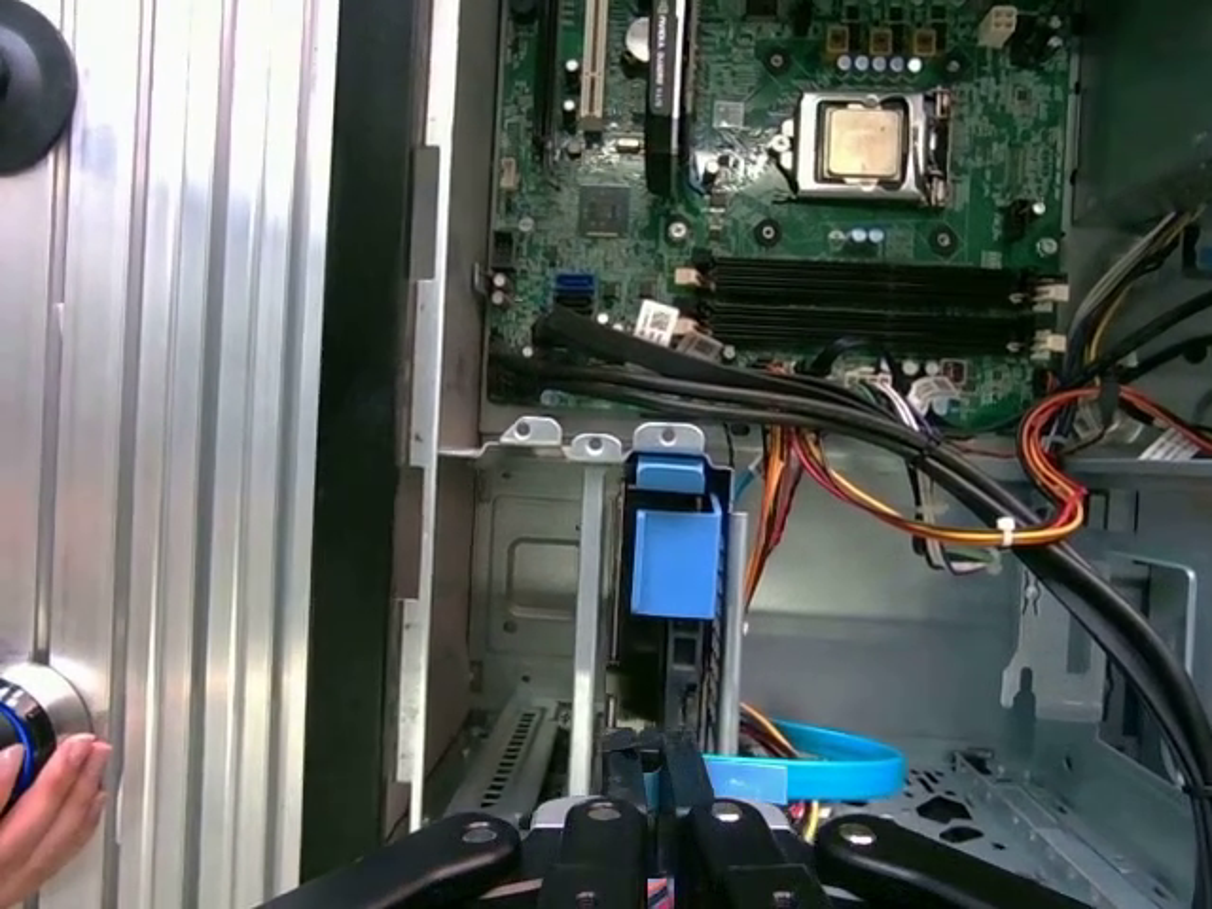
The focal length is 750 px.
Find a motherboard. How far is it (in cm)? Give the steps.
Pixel: (739, 180)
Endpoints: (495, 191), (1062, 215)
Size in pixels = √((1062 - 495)² + (215 - 191)²) = 568 px
True size ≈ 24.6 cm
Distance from the camera = focal length · true size / size in pixels = 750 · 24.6 / 568 = 32.5 cm
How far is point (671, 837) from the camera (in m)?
0.12
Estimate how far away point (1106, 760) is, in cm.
27.4
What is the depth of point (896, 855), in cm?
10.3
